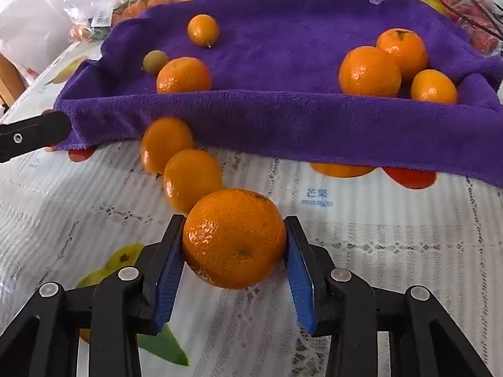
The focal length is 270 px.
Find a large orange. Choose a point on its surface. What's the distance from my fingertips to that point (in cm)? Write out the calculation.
Where the fingertips would meet: at (237, 229), depth ~ 12.9 cm
Large orange: at (184, 75), depth ~ 18.5 cm
Forward = object depth - fingertip depth = 18.5 - 12.9 = 5.6 cm
Right of the fingertips ~ -3.7 cm
Down from the fingertips ~ -9.2 cm
Straight-line distance = sqrt(forward**2 + right**2 + down**2) = sqrt(5.6**2 + (-3.7)**2 + (-9.2)**2) = 11.4 cm
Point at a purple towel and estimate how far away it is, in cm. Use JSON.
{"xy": [274, 100], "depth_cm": 14.2}
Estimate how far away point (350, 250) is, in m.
0.117
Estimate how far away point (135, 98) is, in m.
0.170
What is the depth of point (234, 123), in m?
0.155
